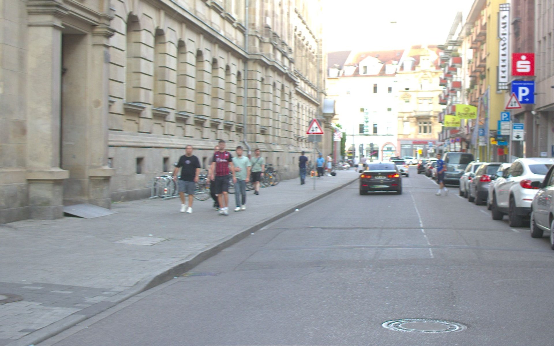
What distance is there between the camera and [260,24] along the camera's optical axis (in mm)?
51682

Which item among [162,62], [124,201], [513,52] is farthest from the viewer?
[513,52]

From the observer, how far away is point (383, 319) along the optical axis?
9.59 m

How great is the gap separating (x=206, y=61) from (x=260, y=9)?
1179 centimetres

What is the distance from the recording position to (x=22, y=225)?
18.1 meters

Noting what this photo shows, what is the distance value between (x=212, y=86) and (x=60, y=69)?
69.8ft

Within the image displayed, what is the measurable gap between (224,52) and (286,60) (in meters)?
15.4

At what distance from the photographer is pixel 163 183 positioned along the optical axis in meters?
30.8

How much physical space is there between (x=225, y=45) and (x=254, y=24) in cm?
892

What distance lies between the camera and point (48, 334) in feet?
28.7

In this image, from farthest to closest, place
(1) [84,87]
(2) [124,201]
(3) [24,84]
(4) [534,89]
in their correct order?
(4) [534,89] → (2) [124,201] → (1) [84,87] → (3) [24,84]

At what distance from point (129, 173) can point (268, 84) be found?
2527 centimetres

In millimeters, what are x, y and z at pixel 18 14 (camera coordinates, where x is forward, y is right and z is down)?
(18697, -4856, -2914)

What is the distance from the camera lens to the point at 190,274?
14135 millimetres

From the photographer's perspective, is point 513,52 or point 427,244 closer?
point 427,244

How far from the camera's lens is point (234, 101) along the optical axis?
47.4 metres

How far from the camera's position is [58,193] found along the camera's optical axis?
1964cm

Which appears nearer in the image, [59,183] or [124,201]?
[59,183]

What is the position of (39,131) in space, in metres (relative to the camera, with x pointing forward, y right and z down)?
(19.69, -4.69, -0.76)

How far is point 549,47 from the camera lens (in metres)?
52.0

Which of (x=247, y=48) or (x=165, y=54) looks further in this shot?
(x=247, y=48)

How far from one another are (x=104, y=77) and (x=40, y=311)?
13605 mm

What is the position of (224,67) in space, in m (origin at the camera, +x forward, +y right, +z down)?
(44.05, -2.24, -4.49)
